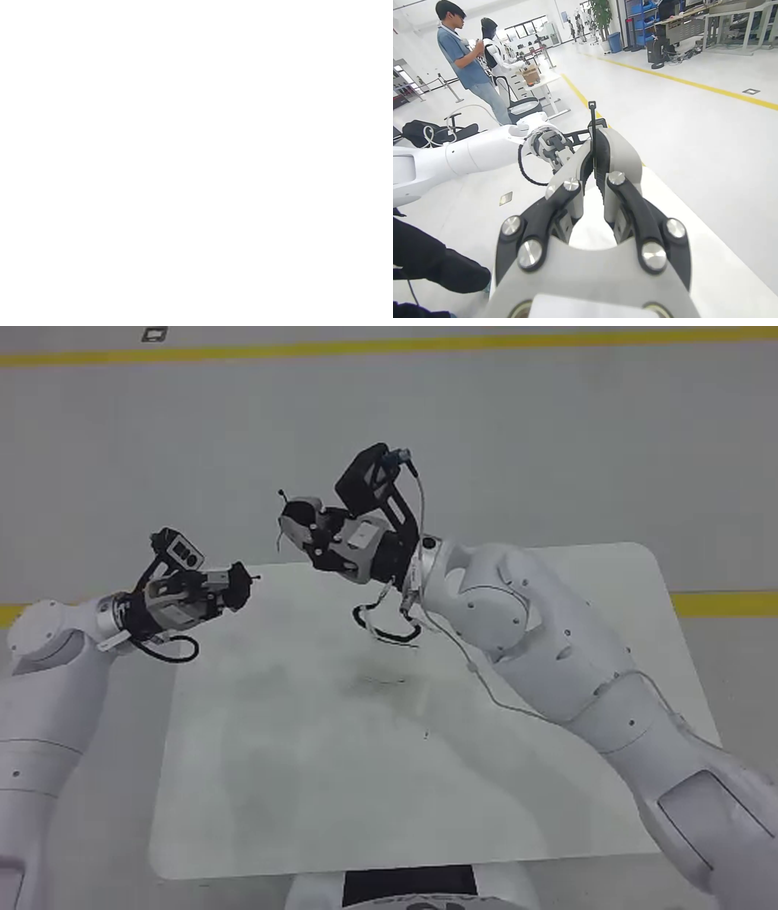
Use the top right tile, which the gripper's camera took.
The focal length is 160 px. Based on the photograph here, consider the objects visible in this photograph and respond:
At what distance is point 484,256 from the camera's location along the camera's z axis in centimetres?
139.3

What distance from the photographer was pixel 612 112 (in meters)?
2.274

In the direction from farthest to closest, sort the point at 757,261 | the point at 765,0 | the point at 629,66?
1. the point at 629,66
2. the point at 765,0
3. the point at 757,261

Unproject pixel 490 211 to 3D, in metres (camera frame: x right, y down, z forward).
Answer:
(-0.910, 0.483, 1.695)

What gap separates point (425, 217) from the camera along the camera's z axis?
1.908m

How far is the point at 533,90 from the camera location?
312.3 centimetres

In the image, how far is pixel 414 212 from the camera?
1998 mm

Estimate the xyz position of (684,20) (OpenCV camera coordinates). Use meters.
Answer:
(1.876, -2.626, 2.663)

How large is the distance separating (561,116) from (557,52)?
4.695 metres

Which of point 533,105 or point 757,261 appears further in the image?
point 533,105

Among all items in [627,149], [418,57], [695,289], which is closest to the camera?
[627,149]

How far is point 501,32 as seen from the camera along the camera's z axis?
5.325 m

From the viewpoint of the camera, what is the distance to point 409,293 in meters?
1.374

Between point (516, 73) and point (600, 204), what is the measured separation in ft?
10.379

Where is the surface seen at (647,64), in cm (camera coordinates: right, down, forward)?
(134.7, -207.4, 323.0)

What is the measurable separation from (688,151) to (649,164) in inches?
15.09

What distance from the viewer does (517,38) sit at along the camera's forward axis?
552.8cm

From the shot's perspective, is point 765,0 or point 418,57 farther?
point 418,57

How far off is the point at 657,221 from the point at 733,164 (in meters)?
1.598

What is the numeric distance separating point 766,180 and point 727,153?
0.975 feet

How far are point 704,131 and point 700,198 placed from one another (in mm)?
755

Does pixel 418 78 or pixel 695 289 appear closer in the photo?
pixel 695 289

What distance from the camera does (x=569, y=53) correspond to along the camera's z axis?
5.704 metres
